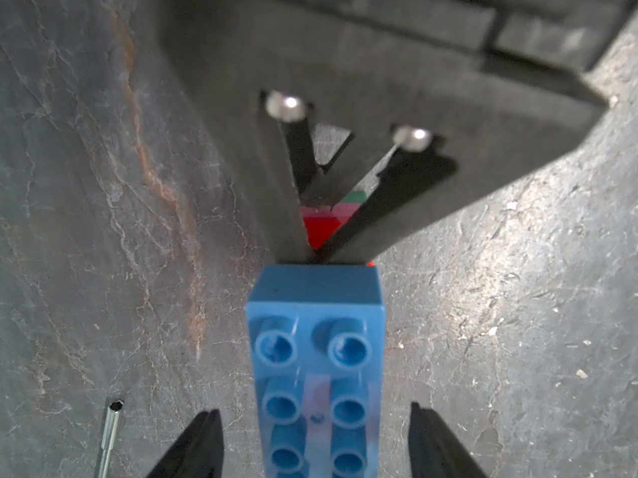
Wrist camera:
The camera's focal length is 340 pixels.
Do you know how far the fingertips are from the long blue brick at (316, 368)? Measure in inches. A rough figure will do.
roughly 1 in

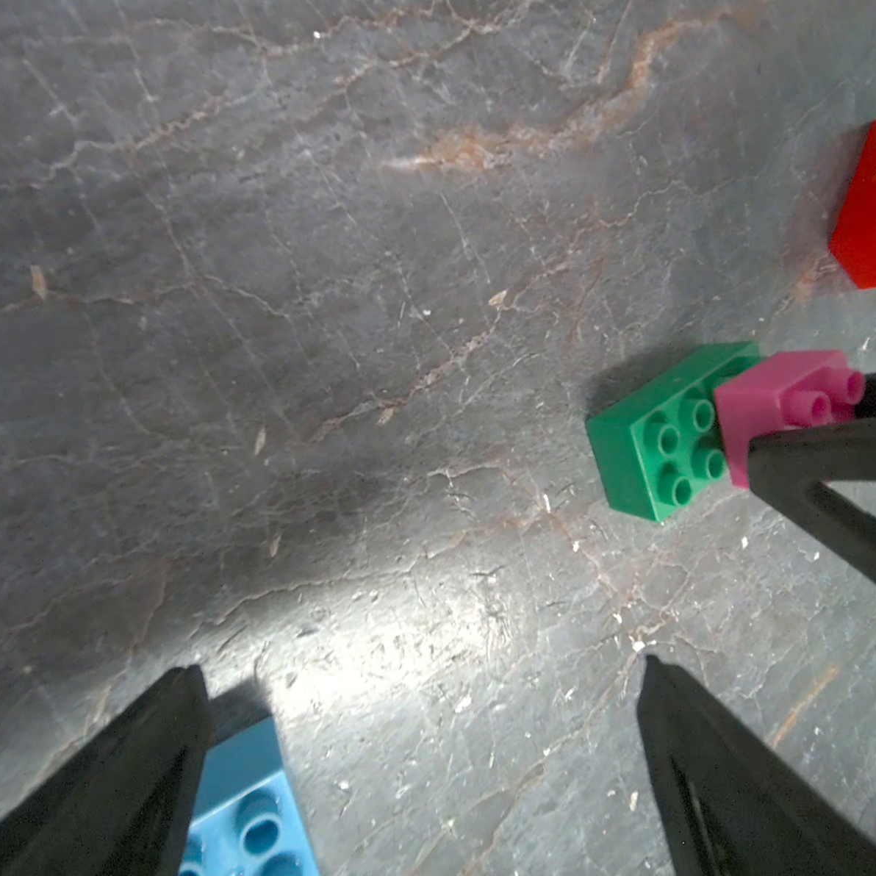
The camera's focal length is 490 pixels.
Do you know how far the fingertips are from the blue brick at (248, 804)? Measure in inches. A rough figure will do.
roughly 2 in

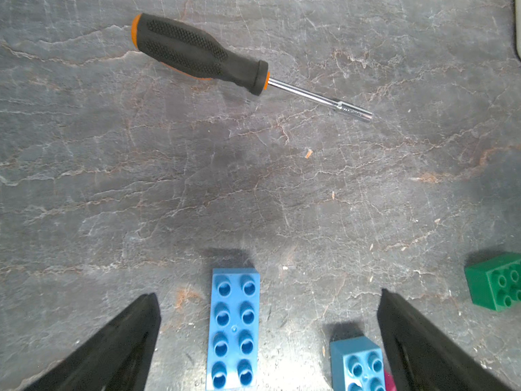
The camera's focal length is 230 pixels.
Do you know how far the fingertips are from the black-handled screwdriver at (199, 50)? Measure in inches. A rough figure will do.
roughly 6 in

